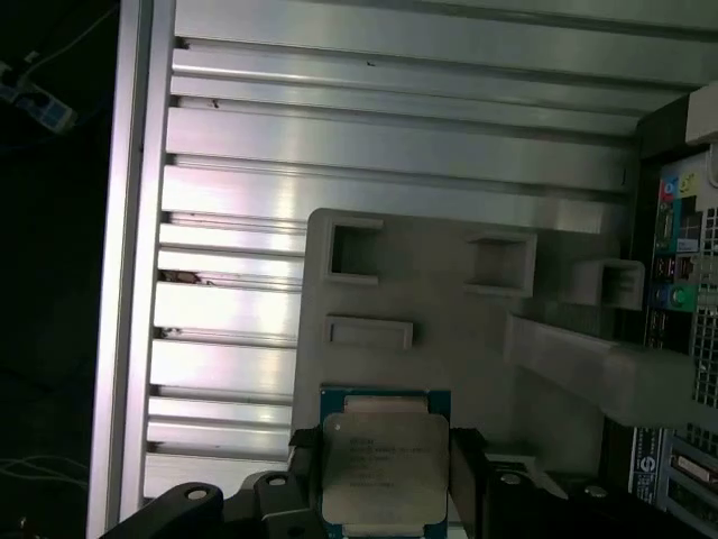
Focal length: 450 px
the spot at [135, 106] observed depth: 298 millimetres
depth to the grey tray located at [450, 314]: 302 millimetres
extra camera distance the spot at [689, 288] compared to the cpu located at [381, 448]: 118 millimetres
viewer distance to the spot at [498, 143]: 307 millimetres
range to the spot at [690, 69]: 309 millimetres
